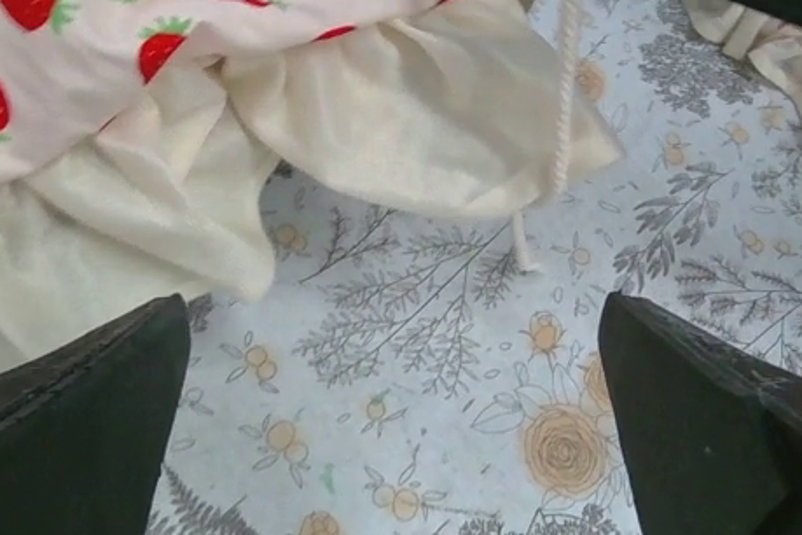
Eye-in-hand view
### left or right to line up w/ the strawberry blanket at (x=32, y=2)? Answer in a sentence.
With the gripper as reference, the strawberry blanket at (x=32, y=2) sits to the left.

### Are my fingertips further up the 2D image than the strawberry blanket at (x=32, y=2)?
No.

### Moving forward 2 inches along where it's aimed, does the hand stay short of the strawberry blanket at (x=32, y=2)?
yes

